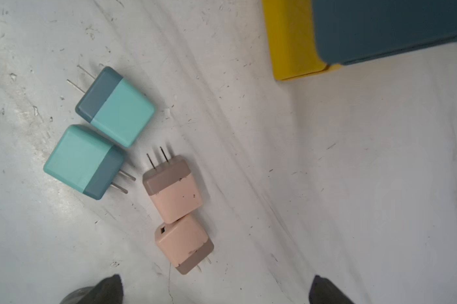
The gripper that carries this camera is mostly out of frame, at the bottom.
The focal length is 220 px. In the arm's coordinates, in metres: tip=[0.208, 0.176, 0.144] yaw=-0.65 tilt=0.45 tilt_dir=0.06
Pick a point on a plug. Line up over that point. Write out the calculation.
Plug: pixel (169, 182)
Going straight down, the gripper lands at: (176, 204)
Error right in the image ≈ -0.006 m
Error up in the image ≈ 0.019 m
Image right, in the arm's axes = (cos(yaw), sin(yaw)) = (cos(-0.65), sin(-0.65)) = (0.796, -0.605)
Image up, in the arm's axes = (-sin(yaw), cos(yaw)) = (0.605, 0.796)
Move = error right * image right + error up * image up = -0.006 * (0.796, -0.605) + 0.019 * (0.605, 0.796) = (0.007, 0.019) m
Goal = tip + move = (0.208, 0.176) + (0.007, 0.019) = (0.215, 0.195) m
Length of the move = sqrt(0.007^2 + 0.019^2) = 0.02025 m
Already lined up (within 0.02 m)? 0.02025 >= 0.02, so no
